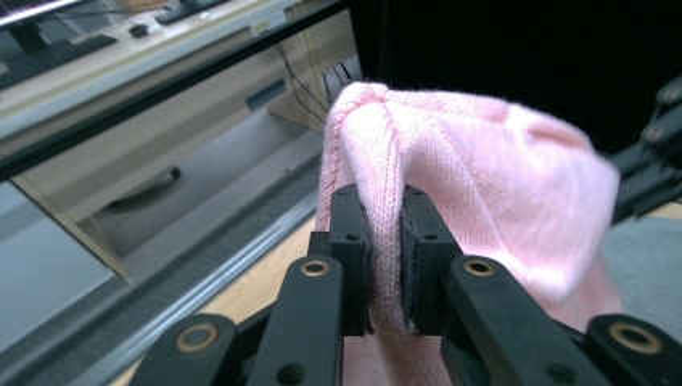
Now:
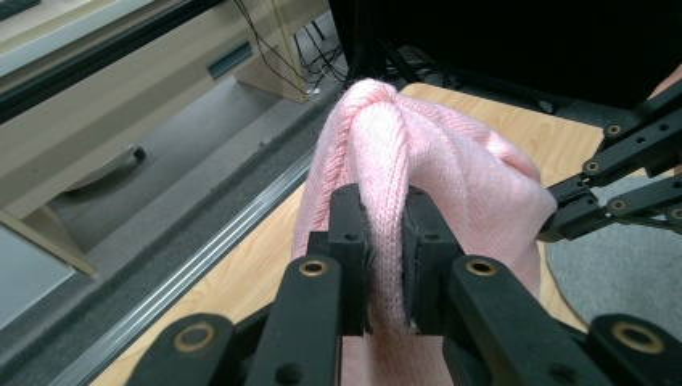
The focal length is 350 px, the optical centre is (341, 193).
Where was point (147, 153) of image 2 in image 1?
[182, 172]
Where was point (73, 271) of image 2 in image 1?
[111, 273]
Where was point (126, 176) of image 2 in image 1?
[162, 191]
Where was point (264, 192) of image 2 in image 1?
[287, 214]
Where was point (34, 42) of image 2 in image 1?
[111, 75]
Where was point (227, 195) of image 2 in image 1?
[253, 214]
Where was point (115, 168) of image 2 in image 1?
[153, 183]
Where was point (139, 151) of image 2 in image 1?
[176, 170]
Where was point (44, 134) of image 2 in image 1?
[105, 150]
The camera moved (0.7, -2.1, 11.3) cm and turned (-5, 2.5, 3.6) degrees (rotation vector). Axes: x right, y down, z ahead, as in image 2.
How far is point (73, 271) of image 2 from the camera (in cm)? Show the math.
In image 1: (111, 273)
Lens distortion: small
Corrected for the turn = (111, 273) rotated by (5, -2.5, -3.6) degrees = (98, 258)
Disparity in x = 98 − 73 = 25 px
Pixels from centre = 98 − 341 = -243 px
Depth = (focal length × move right − pixels from centre × move ahead) / disparity = (350 × 0.7 − (-243) × 11.3) / 25 = (245 − (-2745.9)) / 25 = 2990.9 / 25 = 119.6 cm
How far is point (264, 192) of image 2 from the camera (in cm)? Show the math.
In image 1: (287, 214)
Lens distortion: small
Corrected for the turn = (287, 214) rotated by (5, -2.5, -3.6) degrees = (272, 187)
Disparity in x = 272 − 264 = 8 px, too small to triangulate
Depth ≈ 136.4 cm
